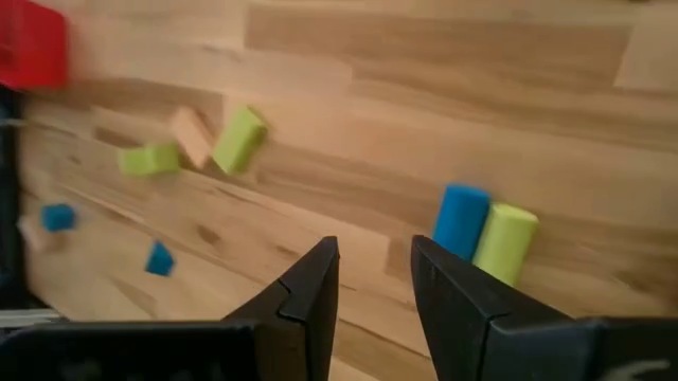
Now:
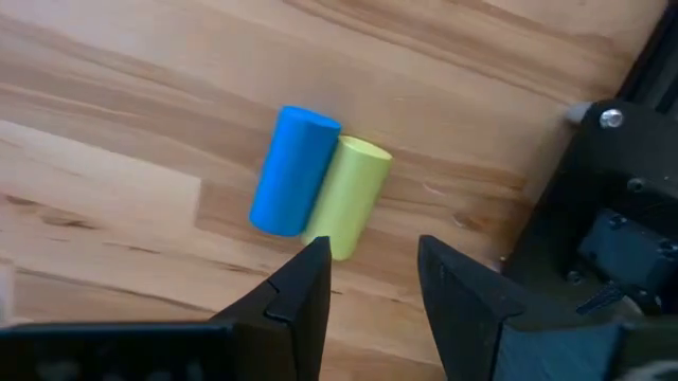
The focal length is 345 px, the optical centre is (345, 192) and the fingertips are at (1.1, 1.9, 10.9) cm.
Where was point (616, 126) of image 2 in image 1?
out of view
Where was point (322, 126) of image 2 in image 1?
[474, 196]
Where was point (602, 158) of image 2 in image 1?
out of view
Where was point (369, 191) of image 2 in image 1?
[518, 248]
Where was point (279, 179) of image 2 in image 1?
[445, 236]
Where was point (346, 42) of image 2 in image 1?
[495, 135]
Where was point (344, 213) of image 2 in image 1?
[496, 265]
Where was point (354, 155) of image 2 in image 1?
[501, 217]
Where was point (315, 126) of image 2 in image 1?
[468, 196]
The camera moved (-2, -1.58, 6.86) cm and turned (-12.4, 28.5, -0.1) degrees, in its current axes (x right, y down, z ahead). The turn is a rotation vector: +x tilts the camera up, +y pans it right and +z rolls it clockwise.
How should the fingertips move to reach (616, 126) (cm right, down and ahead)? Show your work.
In image 1: out of view, so can't triangulate
Estimated depth ≈ 16.3 cm
Right of the camera ≈ 13.0 cm
Down from the camera ≈ -3.1 cm
Offset = (right, down, depth) - fingertips = (13.0, -3.1, 16.3) - (1.1, 1.9, 10.9) = (11.9, -5.0, 5.4) cm
If I closed now, would that point be between the fingertips? no
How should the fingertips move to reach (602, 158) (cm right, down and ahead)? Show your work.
In image 1: out of view, so can't triangulate
Estimated depth ≈ 16.9 cm
Right of the camera ≈ 12.8 cm
Down from the camera ≈ -1.7 cm
Offset = (right, down, depth) - fingertips = (12.8, -1.7, 16.9) - (1.1, 1.9, 10.9) = (11.7, -3.6, 6.0) cm
If I closed now, would that point be between the fingertips? no
